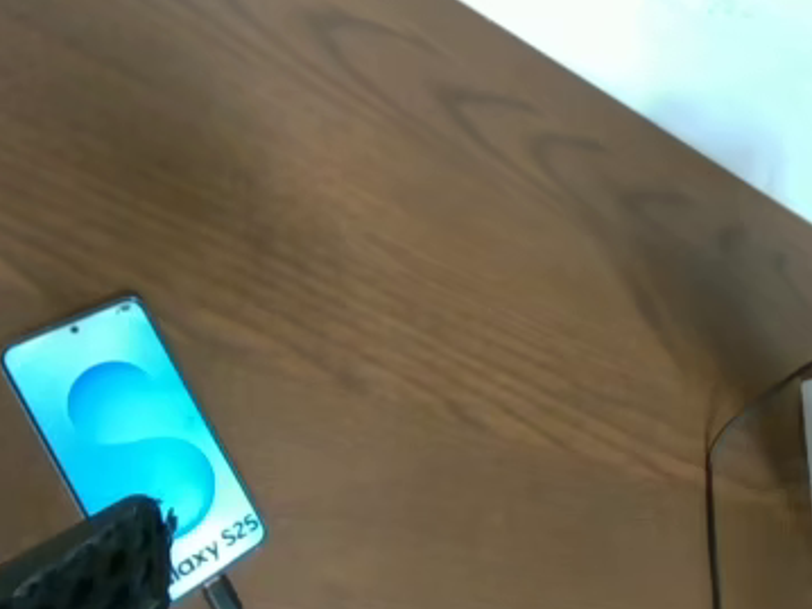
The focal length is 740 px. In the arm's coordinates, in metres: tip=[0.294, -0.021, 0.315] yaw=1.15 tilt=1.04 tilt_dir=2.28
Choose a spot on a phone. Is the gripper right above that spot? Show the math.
Phone: at (125, 431)
Spot straight below the gripper: (67, 594)
Error right in the image: about 0.007 m
Error up in the image: about 0.073 m
Image right, in the arm's axes = (cos(yaw), sin(yaw)) = (cos(1.15), sin(1.15)) = (0.408, 0.913)
Image up, in the arm's axes = (-sin(yaw), cos(yaw)) = (-0.913, 0.408)
Move = error right * image right + error up * image up = 0.007 * (0.408, 0.913) + 0.073 * (-0.913, 0.408) = (-0.064, 0.036) m
Target = tip + move = (0.294, -0.021) + (-0.064, 0.036) = (0.230, 0.015) m
Distance to move = sqrt((-0.064)^2 + 0.036^2) = 0.073 m
Lined up (within 0.02 m)? 0.073 >= 0.02, so no
